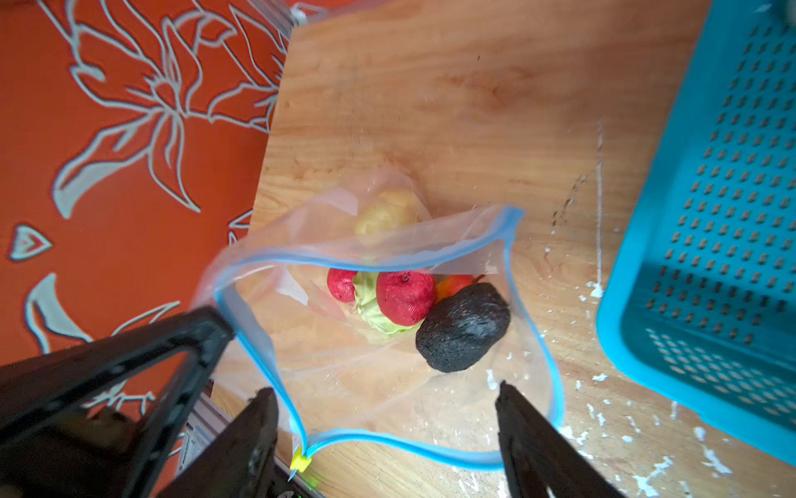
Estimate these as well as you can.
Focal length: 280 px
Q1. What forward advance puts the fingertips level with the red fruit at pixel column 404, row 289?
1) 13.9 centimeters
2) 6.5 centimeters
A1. 1

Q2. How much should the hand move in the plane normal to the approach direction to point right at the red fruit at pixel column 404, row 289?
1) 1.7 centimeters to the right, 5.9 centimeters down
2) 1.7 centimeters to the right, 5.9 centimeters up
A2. 1

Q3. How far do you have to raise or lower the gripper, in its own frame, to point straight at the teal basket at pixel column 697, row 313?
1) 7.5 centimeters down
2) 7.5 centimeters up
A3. 1

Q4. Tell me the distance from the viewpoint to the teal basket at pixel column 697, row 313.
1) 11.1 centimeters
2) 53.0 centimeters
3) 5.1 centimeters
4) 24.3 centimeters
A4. 4

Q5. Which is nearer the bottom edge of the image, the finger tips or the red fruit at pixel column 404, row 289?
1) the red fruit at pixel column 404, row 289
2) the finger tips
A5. 2

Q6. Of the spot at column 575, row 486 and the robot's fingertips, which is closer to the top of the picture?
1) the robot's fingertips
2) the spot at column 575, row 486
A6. 1

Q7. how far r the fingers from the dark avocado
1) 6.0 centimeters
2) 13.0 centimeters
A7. 2

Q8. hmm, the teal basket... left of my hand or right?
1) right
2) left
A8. 1

